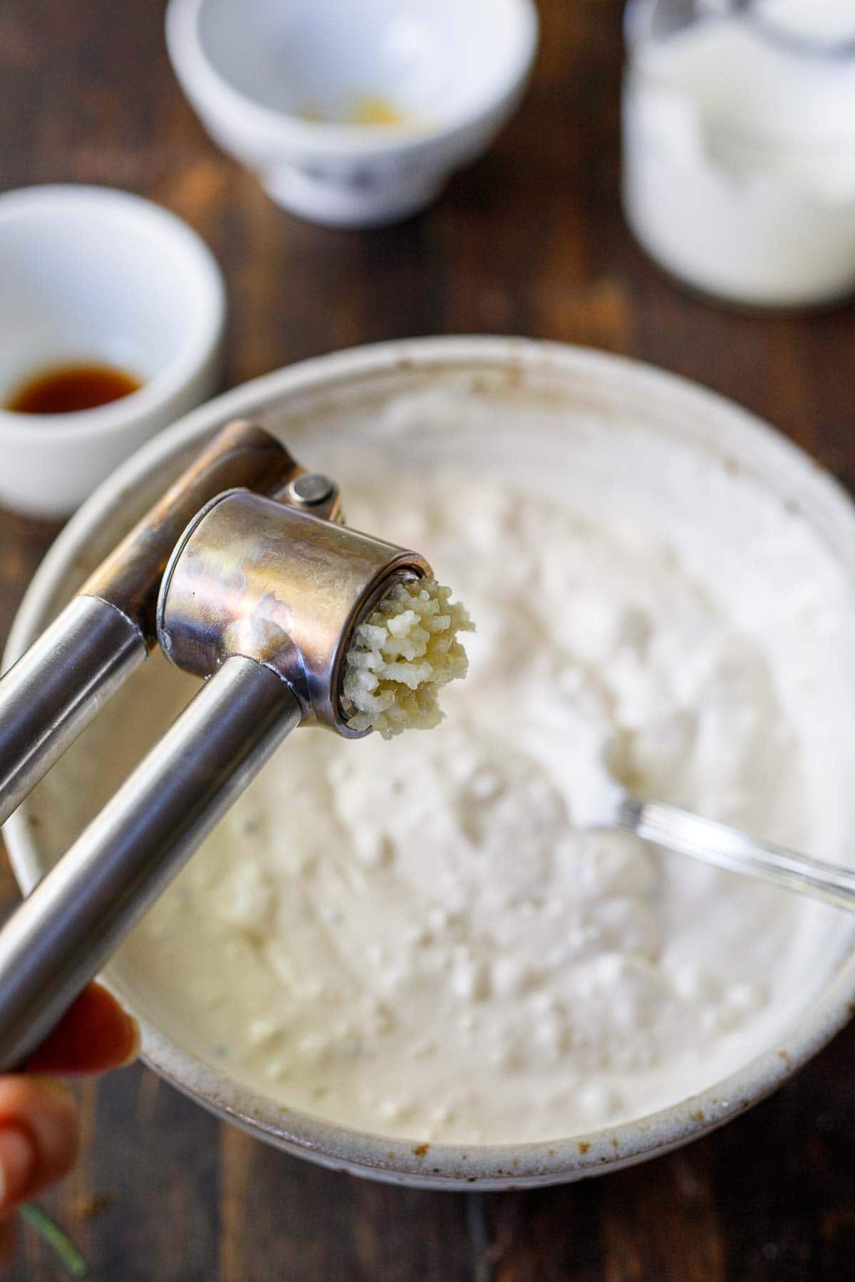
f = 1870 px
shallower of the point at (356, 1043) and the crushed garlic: crushed garlic
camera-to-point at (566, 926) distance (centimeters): 38.3
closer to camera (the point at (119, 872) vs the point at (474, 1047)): point at (119, 872)
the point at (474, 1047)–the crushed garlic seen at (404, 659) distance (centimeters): 9.9
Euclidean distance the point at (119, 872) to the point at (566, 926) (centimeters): 13.7
